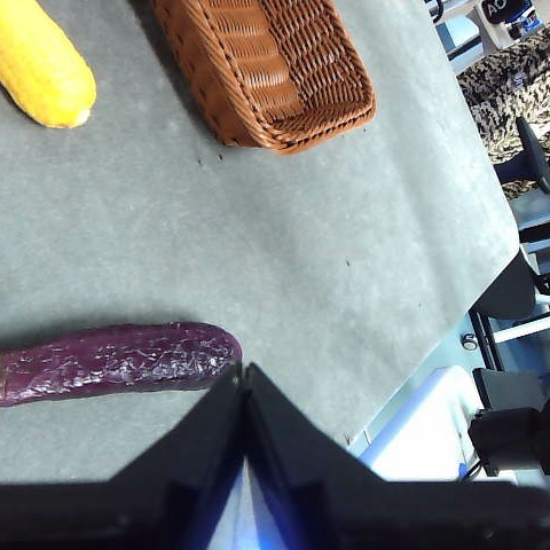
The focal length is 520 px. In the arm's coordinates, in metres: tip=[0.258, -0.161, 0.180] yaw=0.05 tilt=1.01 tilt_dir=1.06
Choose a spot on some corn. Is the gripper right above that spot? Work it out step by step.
Corn: pixel (30, 59)
Spot straight below the gripper: (14, 448)
Offset right in the picture ≈ -0.041 m, ignoring height (the point only appears right of the landing spot because of the viewpoint)
Offset up in the picture ≈ 0.189 m
Picture right, in the arm's axes = (cos(yaw), sin(yaw)) = (cos(0.05), sin(0.05)) = (0.999, 0.050)
Picture up, in the arm's axes = (-sin(yaw), cos(yaw)) = (-0.050, 0.999)
Move = offset right × picture right + offset up × picture up = -0.041 × (0.999, 0.050) + 0.189 × (-0.050, 0.999) = (-0.050, 0.187) m
New position = tip + move = (0.258, -0.161) + (-0.050, 0.187) = (0.208, 0.026) m
Distance to move = √((-0.050)² + 0.187²) = 0.194 m
Lined up (within 0.02 m)? 0.194 ≥ 0.02, so no
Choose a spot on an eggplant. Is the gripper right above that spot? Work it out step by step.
Eggplant: pixel (115, 362)
Spot straight below the gripper: (14, 448)
Offset right in the picture ≈ 0.030 m
Offset up in the picture ≈ 0.040 m
Picture right, in the arm's axes = (cos(yaw), sin(yaw)) = (cos(0.05), sin(0.05)) = (0.999, 0.050)
Picture up, in the arm's axes = (-sin(yaw), cos(yaw)) = (-0.050, 0.999)
Move = offset right × picture right + offset up × picture up = 0.030 × (0.999, 0.050) + 0.040 × (-0.050, 0.999) = (0.028, 0.041) m
New position = tip + move = (0.258, -0.161) + (0.028, 0.041) = (0.286, -0.120) m
Distance to move = √(0.028² + 0.041²) = 0.050 m
Lined up (within 0.02 m)? 0.050 ≥ 0.02, so no
